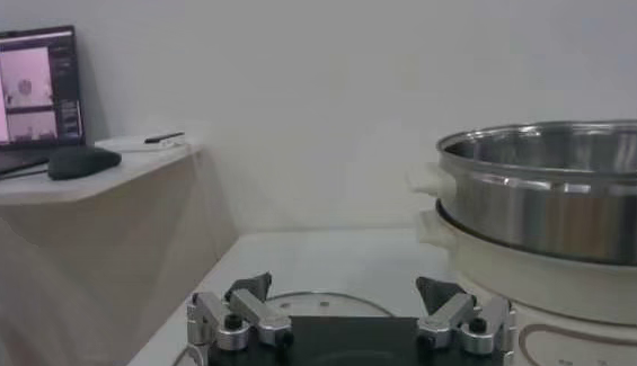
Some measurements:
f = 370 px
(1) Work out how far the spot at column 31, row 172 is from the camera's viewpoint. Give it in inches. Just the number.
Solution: 22.8
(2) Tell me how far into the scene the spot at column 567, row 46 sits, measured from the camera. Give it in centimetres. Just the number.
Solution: 63.2
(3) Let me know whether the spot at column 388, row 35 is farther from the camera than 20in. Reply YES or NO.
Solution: YES
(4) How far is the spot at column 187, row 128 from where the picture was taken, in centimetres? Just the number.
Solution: 78.8
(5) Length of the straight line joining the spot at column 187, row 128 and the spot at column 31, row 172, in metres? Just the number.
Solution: 0.284
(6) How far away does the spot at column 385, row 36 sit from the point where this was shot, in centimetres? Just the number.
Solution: 68.0
